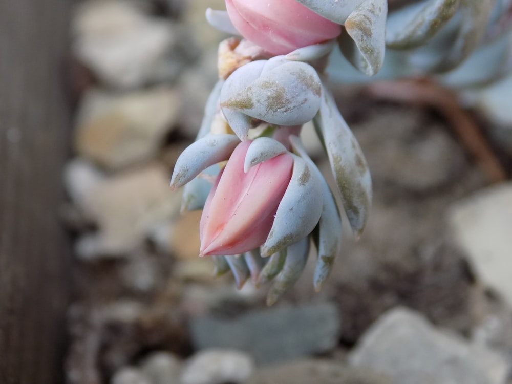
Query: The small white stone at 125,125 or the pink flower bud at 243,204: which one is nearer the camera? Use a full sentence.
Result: Of the small white stone at 125,125 and the pink flower bud at 243,204, the shallower in depth is the pink flower bud.
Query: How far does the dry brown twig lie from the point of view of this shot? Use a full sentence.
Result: The estimated depth of the dry brown twig from the camera is 15.6 cm.
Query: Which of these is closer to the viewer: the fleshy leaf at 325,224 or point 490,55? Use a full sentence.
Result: Between point 490,55 and the fleshy leaf at 325,224, the nearer to the camera turns out to be the fleshy leaf at 325,224.
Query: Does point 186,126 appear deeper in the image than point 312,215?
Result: Yes.
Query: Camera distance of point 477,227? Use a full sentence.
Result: Looking through the camera, point 477,227 is about 14.1 cm away.
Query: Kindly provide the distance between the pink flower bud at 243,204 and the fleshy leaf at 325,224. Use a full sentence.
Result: The estimated distance from the fleshy leaf at 325,224 to the pink flower bud at 243,204 is 1.1 cm.
